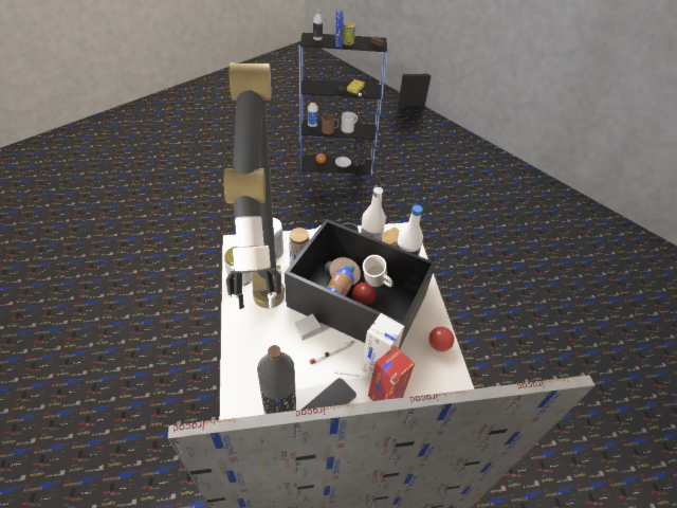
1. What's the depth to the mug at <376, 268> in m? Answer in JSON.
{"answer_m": 1.50}
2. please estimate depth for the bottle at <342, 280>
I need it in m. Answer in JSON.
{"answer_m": 1.41}
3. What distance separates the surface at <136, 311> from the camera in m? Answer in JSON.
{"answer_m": 2.54}
